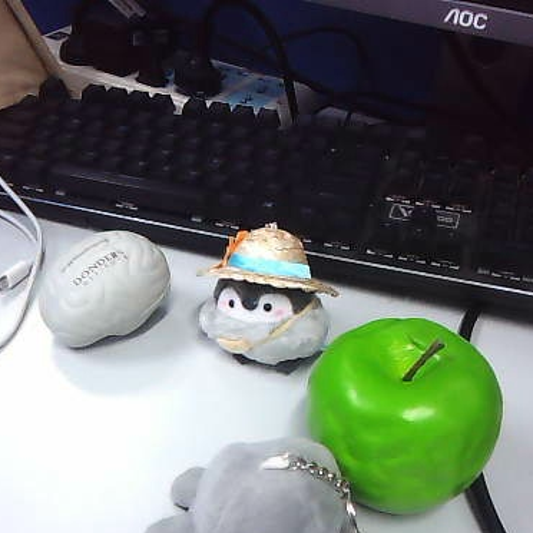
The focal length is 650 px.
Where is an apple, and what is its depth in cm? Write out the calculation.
Pixel: (406, 400)
Opposite edges: (354, 329), (461, 490)
Apparent span = √((461 - 354)² + (490 - 329)²) = 193 px
Actual span ≈ 7.7 cm
Distance = focal length · actual span / apparent span = 650 · 7.7 / 193 = 25.9 cm
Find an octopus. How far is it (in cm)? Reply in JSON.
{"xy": [265, 529], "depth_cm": 22.6}
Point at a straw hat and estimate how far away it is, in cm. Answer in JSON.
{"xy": [262, 257], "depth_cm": 32.4}
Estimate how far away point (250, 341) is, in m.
0.33
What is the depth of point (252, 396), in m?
0.34
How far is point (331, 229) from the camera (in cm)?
39.0
